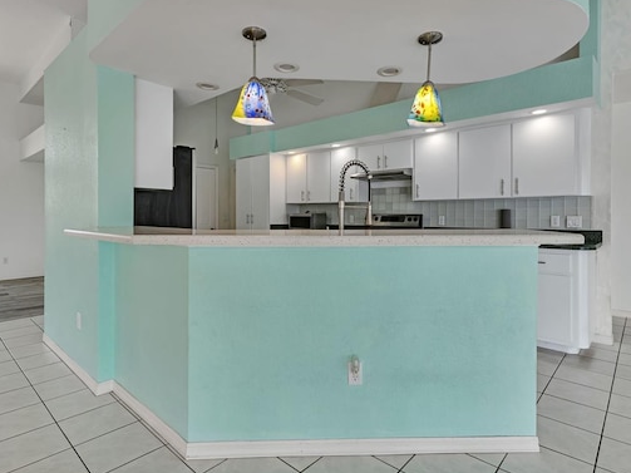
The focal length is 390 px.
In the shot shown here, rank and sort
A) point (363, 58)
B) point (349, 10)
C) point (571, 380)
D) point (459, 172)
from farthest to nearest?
point (459, 172)
point (571, 380)
point (363, 58)
point (349, 10)

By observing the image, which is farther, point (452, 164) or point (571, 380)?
point (452, 164)

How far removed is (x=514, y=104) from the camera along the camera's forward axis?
3630 mm

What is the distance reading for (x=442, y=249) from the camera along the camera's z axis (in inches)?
75.9

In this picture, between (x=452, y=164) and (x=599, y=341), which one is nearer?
(x=599, y=341)

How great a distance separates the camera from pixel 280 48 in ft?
7.32

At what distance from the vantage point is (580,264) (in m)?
3.35

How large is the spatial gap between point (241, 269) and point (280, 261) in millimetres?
191

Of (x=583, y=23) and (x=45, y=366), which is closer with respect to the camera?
(x=583, y=23)

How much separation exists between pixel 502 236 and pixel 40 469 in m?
2.38

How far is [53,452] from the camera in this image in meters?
1.94

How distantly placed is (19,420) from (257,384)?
4.84 feet

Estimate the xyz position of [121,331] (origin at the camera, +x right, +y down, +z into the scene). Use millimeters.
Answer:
(-1270, 621, 2555)

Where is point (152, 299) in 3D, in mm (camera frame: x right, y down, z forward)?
(-915, 350, 2190)

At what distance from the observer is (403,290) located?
1.93 m

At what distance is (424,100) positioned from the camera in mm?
2141

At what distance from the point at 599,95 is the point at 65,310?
495 cm

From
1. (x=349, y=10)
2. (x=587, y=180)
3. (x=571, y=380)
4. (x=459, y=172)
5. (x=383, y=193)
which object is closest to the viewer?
(x=349, y=10)

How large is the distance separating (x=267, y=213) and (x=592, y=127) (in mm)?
4184

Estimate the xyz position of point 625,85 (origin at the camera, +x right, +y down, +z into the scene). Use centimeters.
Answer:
(313, -152, 395)

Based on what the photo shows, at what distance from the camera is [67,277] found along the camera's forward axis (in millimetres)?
3102

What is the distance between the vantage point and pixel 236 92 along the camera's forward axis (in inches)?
275

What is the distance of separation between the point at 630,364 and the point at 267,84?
415 cm
